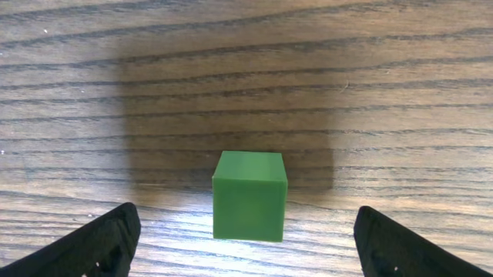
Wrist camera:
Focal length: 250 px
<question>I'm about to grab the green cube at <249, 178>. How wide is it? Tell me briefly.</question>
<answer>The green cube at <249, 178> is approximately 2.5 centimeters in width.</answer>
